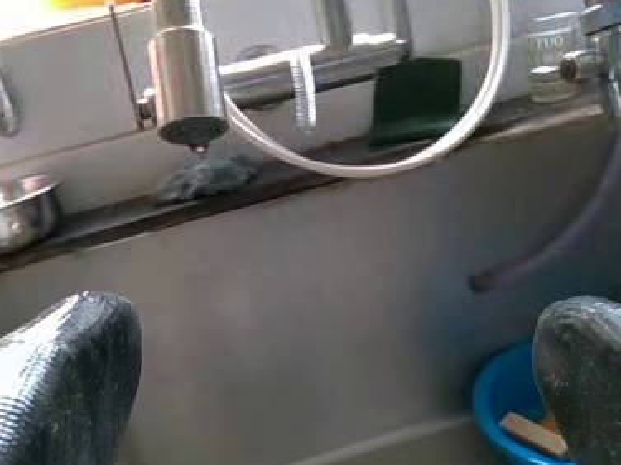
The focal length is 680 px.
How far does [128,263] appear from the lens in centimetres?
43.2

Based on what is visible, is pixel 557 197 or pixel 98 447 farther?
pixel 557 197

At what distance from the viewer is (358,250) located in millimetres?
468

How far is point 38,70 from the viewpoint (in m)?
0.456

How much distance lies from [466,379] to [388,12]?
0.927 feet

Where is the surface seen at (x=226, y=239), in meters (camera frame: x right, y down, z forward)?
(-0.057, 0.005, 0.443)

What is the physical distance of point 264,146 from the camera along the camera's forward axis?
41.9 cm

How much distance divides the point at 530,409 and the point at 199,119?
0.377 m

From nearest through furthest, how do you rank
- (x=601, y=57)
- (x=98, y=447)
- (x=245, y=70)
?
(x=98, y=447)
(x=601, y=57)
(x=245, y=70)

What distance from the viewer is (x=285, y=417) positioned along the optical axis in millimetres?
493

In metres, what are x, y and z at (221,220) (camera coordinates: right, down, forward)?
(-0.059, -0.008, 0.438)

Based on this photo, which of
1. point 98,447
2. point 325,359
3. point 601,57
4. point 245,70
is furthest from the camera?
point 325,359

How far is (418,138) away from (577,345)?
39.4 cm

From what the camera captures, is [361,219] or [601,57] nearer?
[601,57]

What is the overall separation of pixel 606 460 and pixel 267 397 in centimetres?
42.0

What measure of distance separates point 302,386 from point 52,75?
0.936ft

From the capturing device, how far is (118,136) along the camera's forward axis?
47.7 cm

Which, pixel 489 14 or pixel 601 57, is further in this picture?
pixel 489 14

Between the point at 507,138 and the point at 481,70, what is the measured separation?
0.065 metres

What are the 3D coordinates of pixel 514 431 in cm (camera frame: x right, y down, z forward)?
(13.4, 13.1, 42.7)

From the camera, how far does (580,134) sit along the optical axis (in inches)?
18.86

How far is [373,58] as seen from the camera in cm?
45.0

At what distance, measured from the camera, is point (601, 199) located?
501 mm
